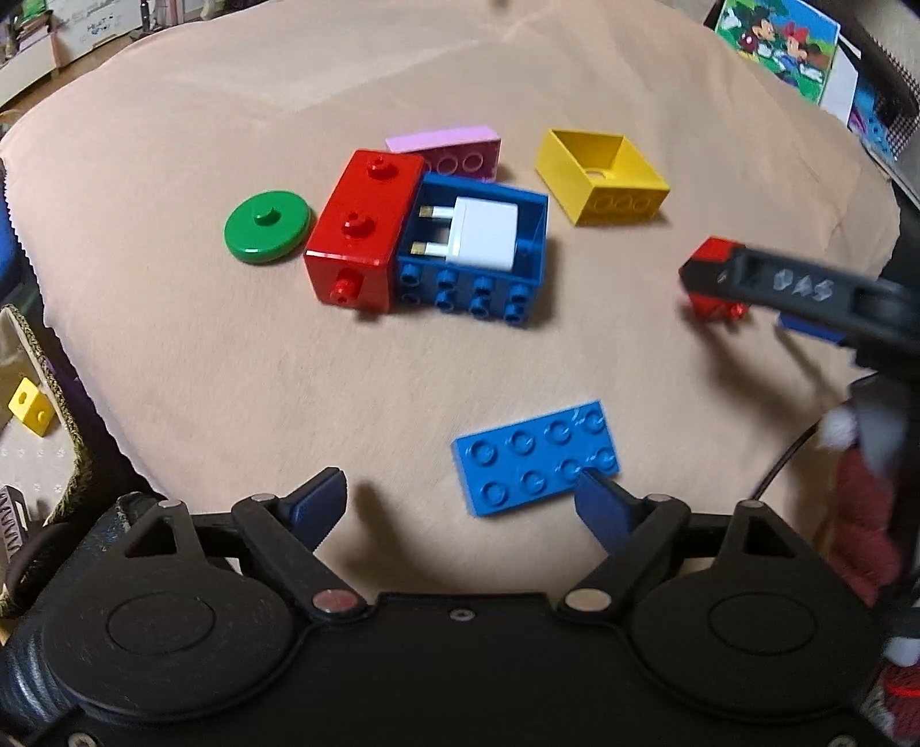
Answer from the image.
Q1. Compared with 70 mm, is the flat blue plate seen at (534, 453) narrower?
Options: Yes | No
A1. Yes

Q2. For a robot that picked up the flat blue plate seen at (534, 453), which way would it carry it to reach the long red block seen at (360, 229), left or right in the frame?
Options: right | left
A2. left

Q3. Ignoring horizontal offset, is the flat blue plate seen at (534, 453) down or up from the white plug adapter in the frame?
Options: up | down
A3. down

